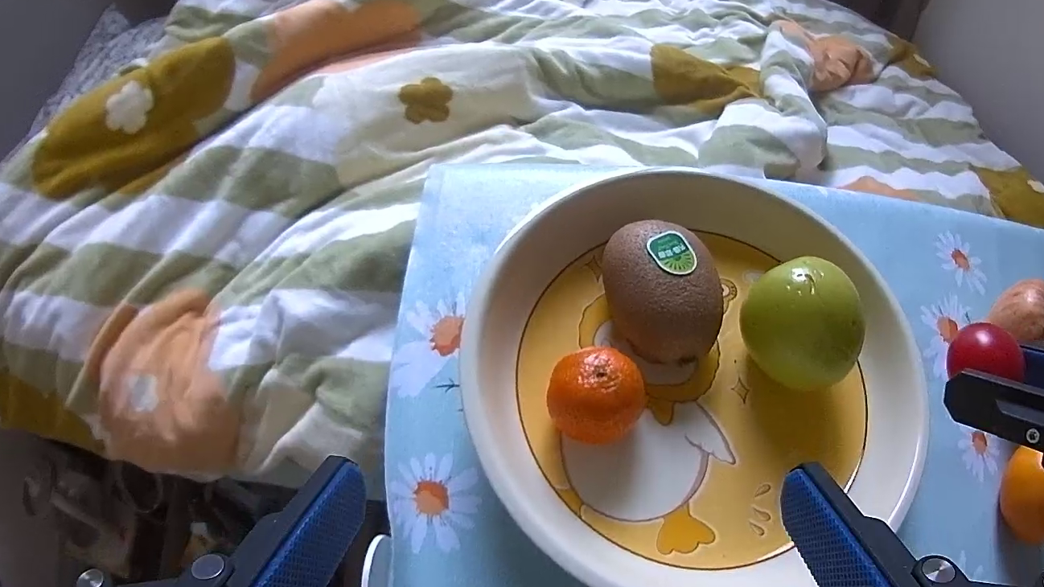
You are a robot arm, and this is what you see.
Prompt: Were the two exactly the same model, which would appear tinier in this gripper's view, the kiwi at x=661, y=288 or the red cherry tomato at x=983, y=346?
Response: The kiwi

Prompt: If the kiwi at x=661, y=288 rolls and bumps the red cherry tomato at x=983, y=346, does the red cherry tomato at x=983, y=346 get pushed right or left as the camera sees it?
Response: Right

Prompt: If you tore the picture into two strips with a vertical tear separating the kiwi at x=661, y=288 from the red cherry tomato at x=983, y=346, which strip would the kiwi at x=661, y=288 be on, the left or right strip?
Response: Left

